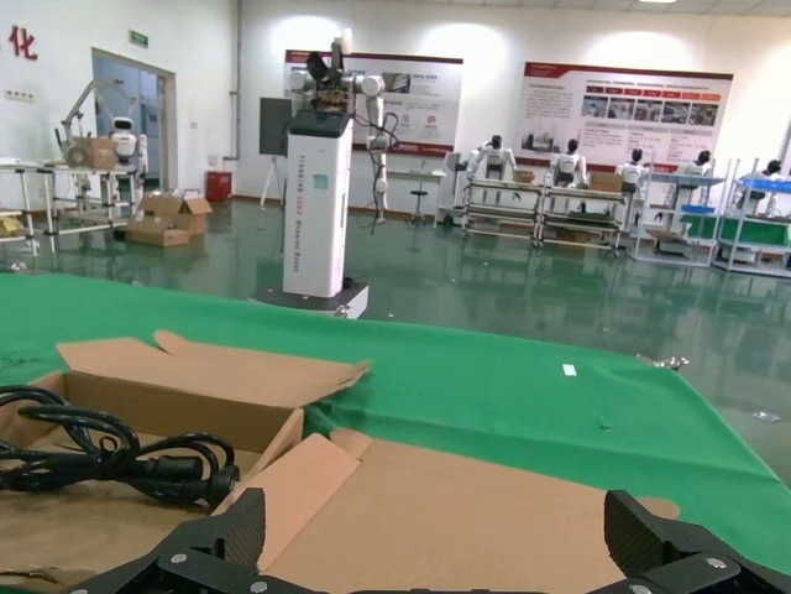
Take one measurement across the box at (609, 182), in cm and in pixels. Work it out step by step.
Actual span ≈ 34.8 cm
Edges: (590, 180), (621, 184)
Span in pixels = √((621 - 590)² + (184 - 180)²) = 31 px
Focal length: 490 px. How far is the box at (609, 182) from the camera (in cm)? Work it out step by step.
Distance from the camera = focal length · actual span / span in pixels = 490 · 34.8 / 31 = 550.1 cm
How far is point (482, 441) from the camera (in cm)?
51.0
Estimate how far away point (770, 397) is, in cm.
257.6
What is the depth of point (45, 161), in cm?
456.4
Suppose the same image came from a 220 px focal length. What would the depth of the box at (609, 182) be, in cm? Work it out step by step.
Distance from the camera = focal length · actual span / span in pixels = 220 · 34.8 / 31 = 247.0 cm
